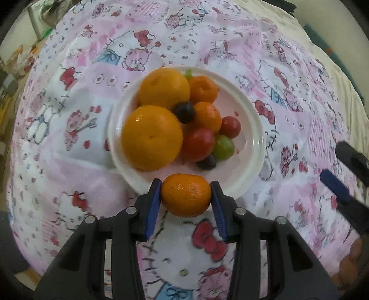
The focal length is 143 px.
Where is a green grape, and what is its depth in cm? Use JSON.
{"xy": [223, 144], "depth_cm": 16.3}
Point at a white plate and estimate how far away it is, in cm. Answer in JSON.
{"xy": [249, 110], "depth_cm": 19.1}
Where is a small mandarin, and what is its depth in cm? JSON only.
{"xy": [185, 196], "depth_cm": 9.9}
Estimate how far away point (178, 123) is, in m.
0.14
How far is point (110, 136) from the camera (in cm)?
13.9
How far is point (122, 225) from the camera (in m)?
0.06
